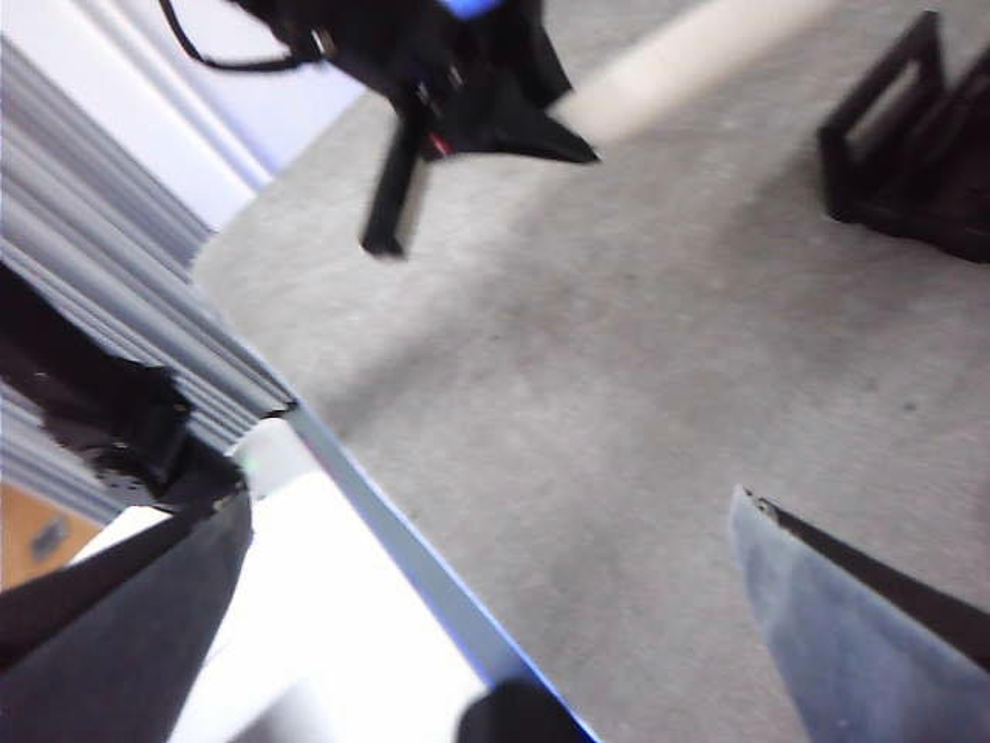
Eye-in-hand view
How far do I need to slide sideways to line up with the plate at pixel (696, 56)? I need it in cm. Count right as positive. 9.2
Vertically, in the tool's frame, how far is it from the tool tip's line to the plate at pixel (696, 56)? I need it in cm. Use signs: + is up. 9.1
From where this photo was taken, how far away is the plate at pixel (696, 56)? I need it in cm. 33.8
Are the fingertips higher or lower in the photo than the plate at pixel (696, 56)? lower
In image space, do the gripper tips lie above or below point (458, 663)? above
